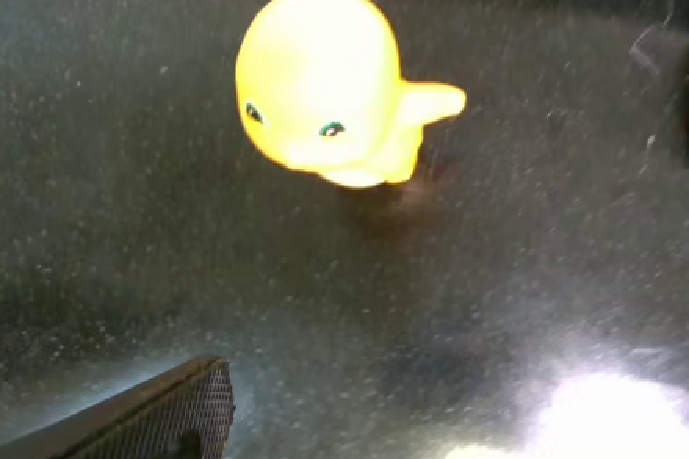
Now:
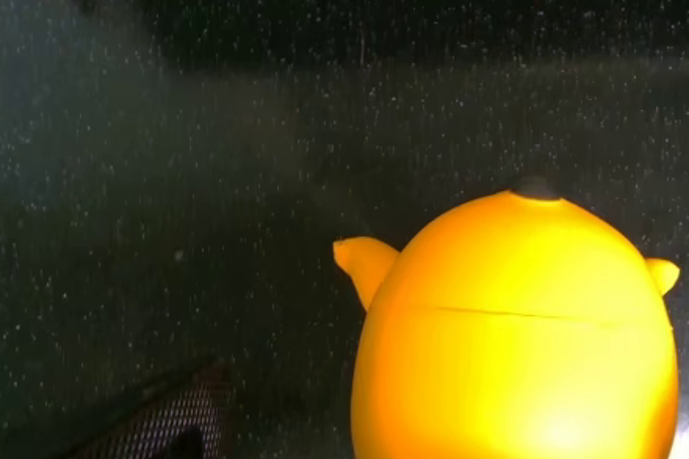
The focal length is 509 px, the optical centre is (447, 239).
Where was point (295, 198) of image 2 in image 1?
hidden
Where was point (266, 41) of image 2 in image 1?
out of view
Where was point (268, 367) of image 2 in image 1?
[211, 151]
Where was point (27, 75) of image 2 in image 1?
out of view
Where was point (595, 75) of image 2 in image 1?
out of view
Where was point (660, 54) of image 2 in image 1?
out of view
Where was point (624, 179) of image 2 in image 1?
[473, 68]
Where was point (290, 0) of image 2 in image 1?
out of view
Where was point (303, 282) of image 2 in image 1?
hidden
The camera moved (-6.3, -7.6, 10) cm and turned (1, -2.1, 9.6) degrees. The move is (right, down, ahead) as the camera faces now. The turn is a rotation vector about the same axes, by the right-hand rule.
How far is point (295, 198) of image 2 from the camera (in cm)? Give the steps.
Match in image 1: hidden, so can't triangulate
Estimated depth ≈ 21.8 cm
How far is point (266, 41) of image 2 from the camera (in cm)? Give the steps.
Match in image 1: out of view, so can't triangulate
Estimated depth ≈ 23.1 cm
